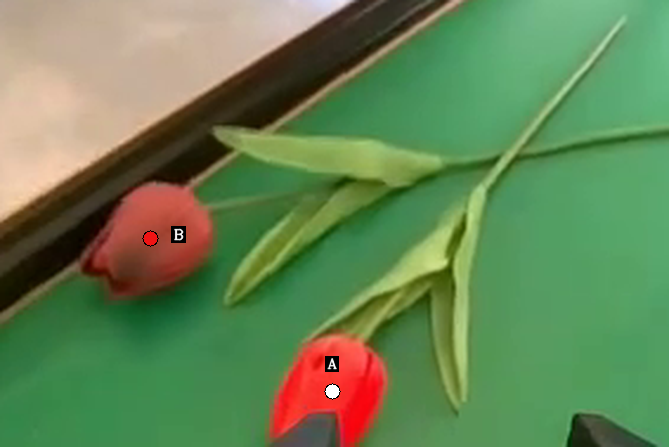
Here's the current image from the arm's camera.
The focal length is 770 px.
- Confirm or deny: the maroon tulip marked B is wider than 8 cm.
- no
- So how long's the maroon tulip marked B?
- 4.6 cm
